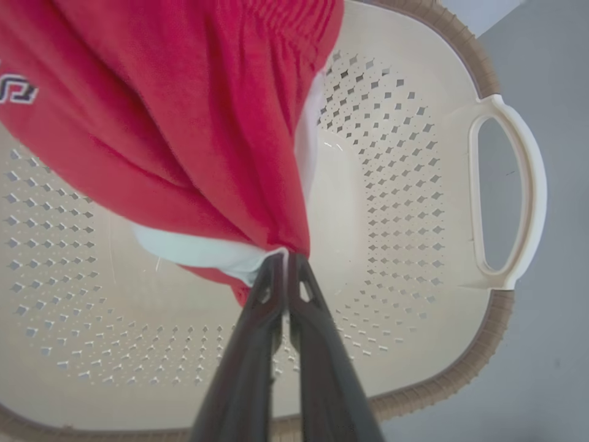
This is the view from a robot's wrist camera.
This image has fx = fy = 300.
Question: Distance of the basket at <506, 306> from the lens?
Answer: 0.160m.

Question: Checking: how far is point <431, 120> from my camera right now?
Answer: 0.194m.

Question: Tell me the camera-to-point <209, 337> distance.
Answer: 0.255m.

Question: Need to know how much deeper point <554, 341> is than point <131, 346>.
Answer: 0.169m.

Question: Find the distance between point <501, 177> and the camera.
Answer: 0.387m.

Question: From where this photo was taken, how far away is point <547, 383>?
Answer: 0.395m.

